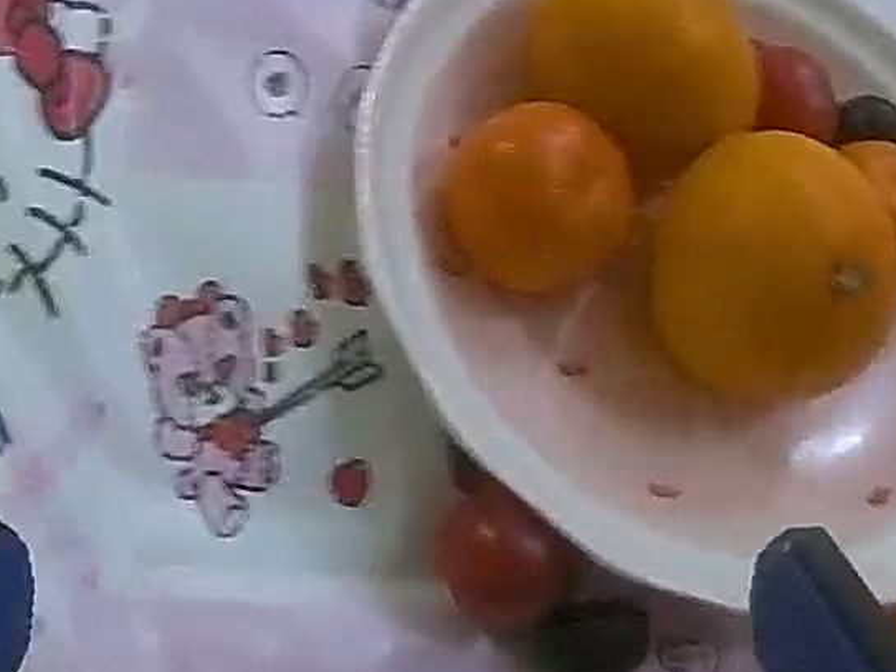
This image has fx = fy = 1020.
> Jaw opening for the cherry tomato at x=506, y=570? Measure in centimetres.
2.9 cm
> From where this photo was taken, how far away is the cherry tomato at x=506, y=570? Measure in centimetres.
19.6 cm
